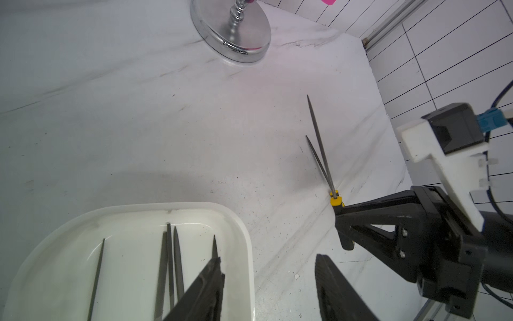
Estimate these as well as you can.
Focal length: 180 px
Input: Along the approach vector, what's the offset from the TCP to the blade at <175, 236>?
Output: approximately 3.6 in
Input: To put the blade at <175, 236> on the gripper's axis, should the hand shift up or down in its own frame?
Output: down
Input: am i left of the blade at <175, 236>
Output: no
